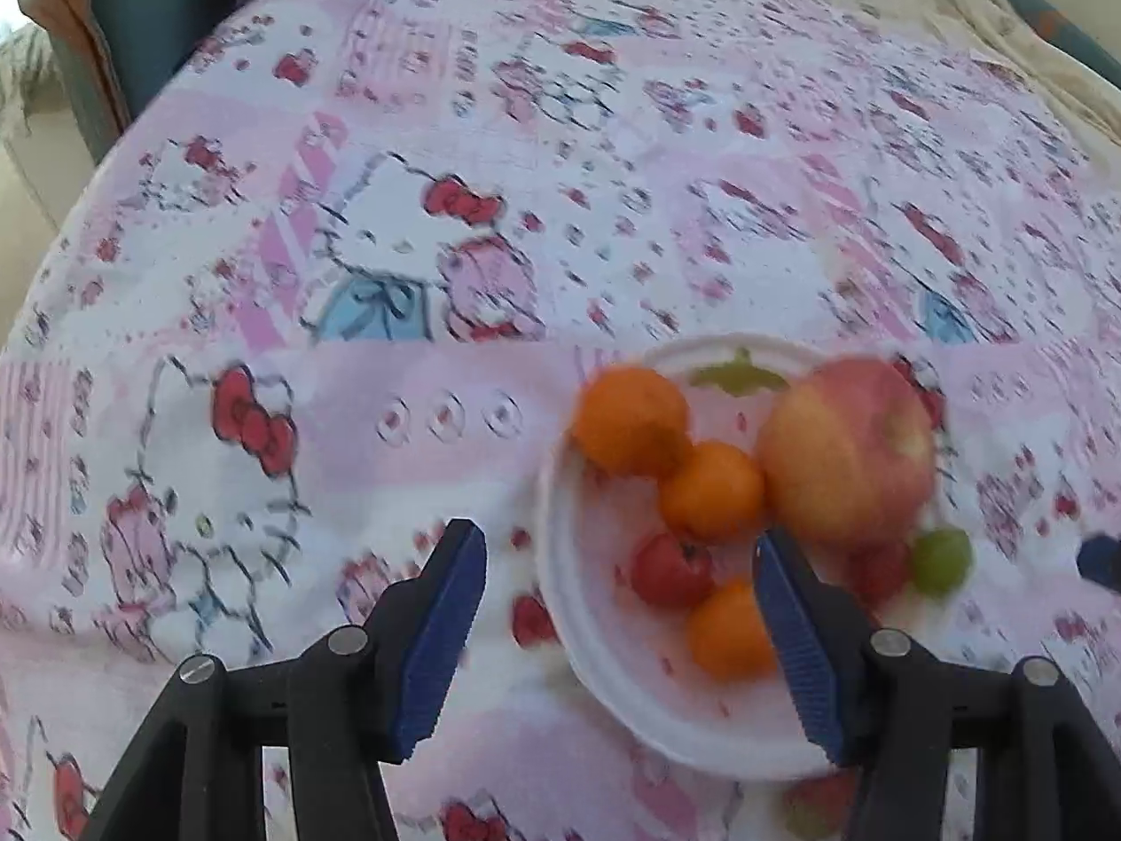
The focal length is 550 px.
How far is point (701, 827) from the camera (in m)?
0.16
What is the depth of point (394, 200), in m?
0.26
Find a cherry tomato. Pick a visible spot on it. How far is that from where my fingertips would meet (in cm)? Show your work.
Where the fingertips would meet: at (616, 538), depth ≈ 13.1 cm
Cherry tomato: at (672, 569), depth ≈ 18.9 cm
Forward = object depth - fingertip depth = 18.9 - 13.1 = 5.8 cm
Right of the fingertips ≈ 2.0 cm
Down from the fingertips ≈ 2.8 cm
Total distance = √(forward² + right² + down²) = √(5.8² + 2.0² + 2.8²) = 6.7 cm
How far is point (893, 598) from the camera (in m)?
0.22
